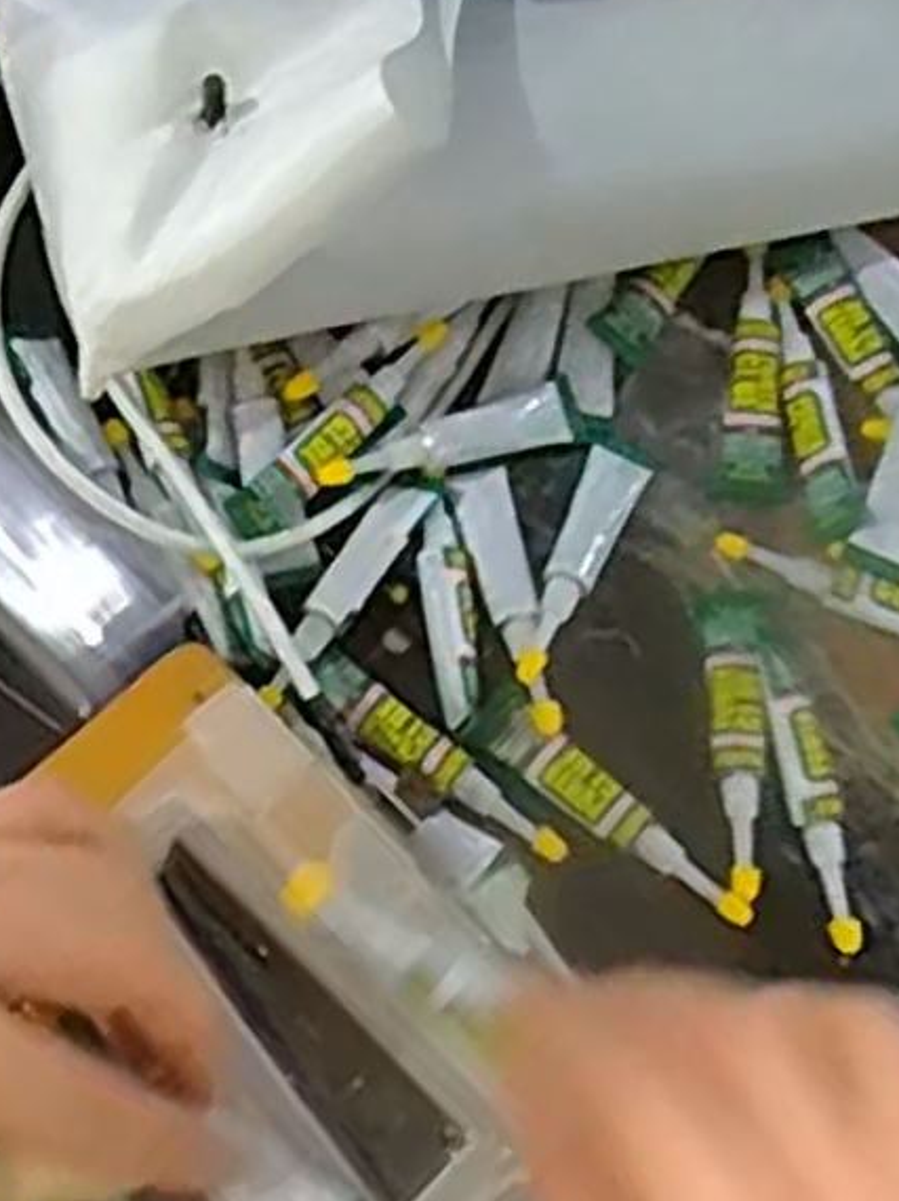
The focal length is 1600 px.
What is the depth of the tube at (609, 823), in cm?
41.2
